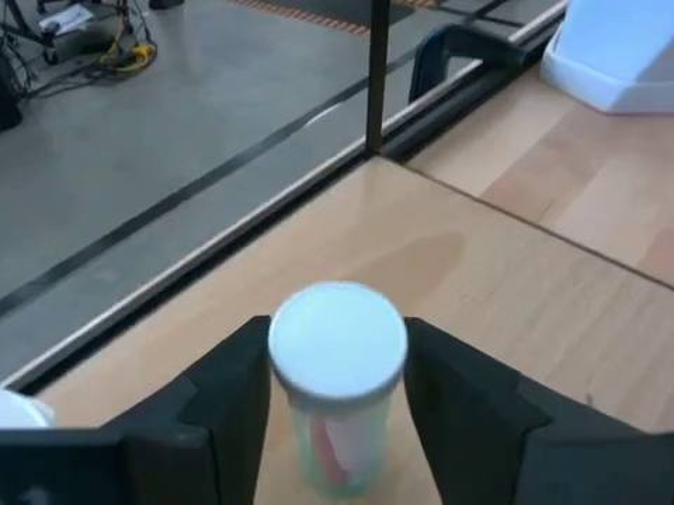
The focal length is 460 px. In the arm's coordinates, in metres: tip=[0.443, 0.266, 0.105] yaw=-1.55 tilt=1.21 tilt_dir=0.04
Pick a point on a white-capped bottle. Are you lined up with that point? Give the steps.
White-capped bottle: pixel (337, 352)
Going straight down, the gripper lands at: (338, 336)
Error right in the image ~ -0.001 m
Error up in the image ~ -0.015 m
Image right, in the arm's axes = (cos(yaw), sin(yaw)) = (cos(-1.55), sin(-1.55)) = (0.021, -1.000)
Image up, in the arm's axes = (-sin(yaw), cos(yaw)) = (1.000, 0.021)
Move = error right * image right + error up * image up = -0.001 * (0.021, -1.000) + (-0.015) * (1.000, 0.021) = (-0.015, 0.001) m
New position = tip + move = (0.443, 0.266) + (-0.015, 0.001) = (0.428, 0.267) m
Distance to move = sqrt((-0.015)**2 + 0.001**2) = 0.015 m
Lined up (within 0.02 m)? 0.015 < 0.02, so yes
